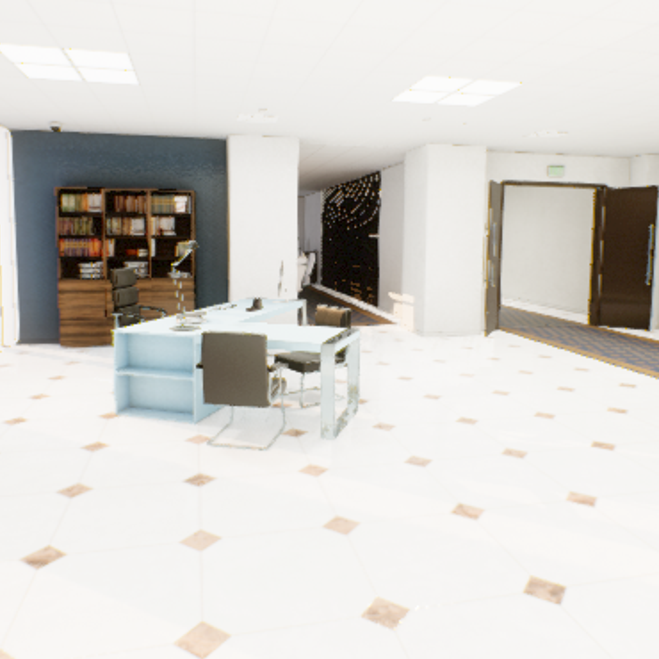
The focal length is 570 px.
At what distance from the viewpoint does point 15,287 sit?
315 inches

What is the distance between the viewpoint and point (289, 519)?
129 inches

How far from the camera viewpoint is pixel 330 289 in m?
16.9

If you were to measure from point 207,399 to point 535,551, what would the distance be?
2407 mm

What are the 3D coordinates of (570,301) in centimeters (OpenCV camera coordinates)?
(523, -64, 1238)

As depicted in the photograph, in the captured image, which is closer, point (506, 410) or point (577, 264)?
point (506, 410)

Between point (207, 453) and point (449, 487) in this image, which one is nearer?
point (449, 487)

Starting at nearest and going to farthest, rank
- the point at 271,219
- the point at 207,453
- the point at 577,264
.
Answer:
the point at 207,453
the point at 271,219
the point at 577,264

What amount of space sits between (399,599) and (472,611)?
12.1 inches

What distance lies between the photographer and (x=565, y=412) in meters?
5.25

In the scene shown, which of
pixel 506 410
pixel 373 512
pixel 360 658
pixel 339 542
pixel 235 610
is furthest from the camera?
pixel 506 410

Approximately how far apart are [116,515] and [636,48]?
190 inches

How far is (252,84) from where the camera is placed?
526cm

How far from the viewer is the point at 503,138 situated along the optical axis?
8.04 metres

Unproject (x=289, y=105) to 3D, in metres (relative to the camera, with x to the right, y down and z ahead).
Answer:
(-0.44, -2.48, 6.12)

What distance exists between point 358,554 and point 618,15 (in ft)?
11.9

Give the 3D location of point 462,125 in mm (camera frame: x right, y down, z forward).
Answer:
(1707, -2639, 7157)

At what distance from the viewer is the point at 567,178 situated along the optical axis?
968 cm

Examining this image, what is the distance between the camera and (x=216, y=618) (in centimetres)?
244

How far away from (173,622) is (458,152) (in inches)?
313

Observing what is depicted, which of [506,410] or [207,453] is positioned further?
[506,410]

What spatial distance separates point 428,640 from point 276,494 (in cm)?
144

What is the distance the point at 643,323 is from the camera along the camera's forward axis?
9.83m
